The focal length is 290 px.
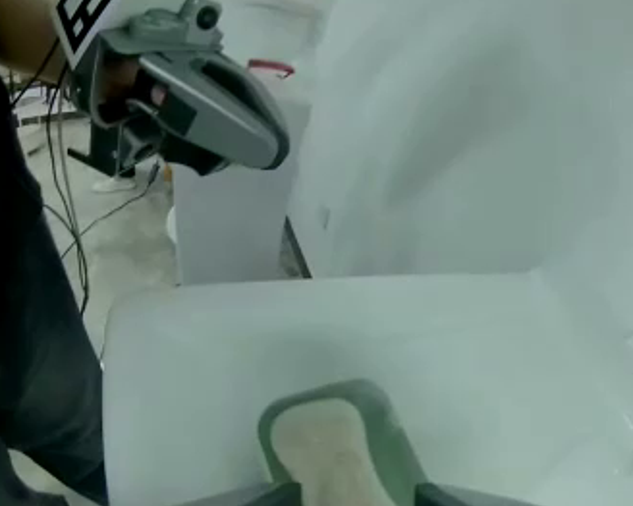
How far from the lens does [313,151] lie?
1.292 m

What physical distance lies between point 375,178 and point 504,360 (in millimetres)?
713

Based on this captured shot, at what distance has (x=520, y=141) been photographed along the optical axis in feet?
1.460

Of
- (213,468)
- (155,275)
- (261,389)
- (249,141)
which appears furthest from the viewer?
(155,275)

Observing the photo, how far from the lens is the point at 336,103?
3.653 ft

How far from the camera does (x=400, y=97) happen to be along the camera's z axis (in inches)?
30.64

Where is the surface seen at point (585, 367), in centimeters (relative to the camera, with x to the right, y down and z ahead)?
(32.7, 11.8, 24.8)

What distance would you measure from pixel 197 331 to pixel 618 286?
480mm

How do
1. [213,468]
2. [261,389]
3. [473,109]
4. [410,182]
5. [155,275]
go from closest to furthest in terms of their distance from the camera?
[213,468] → [261,389] → [473,109] → [410,182] → [155,275]

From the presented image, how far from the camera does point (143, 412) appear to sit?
0.119 metres

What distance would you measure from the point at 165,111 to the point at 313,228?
3.634ft

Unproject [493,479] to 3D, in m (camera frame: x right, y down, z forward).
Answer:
(0.128, 0.156, 0.143)

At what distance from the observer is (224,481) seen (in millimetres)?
104

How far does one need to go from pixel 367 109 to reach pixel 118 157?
0.863 m

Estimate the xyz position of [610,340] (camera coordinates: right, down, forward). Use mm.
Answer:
(380, 86, 257)

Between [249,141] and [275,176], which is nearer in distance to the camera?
[249,141]

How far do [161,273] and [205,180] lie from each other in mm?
744

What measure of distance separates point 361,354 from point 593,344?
327 mm

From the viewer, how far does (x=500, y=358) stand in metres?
0.227

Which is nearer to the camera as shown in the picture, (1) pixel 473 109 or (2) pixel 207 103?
(2) pixel 207 103

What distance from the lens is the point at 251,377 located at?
159 mm

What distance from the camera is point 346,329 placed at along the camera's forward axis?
20.4 cm
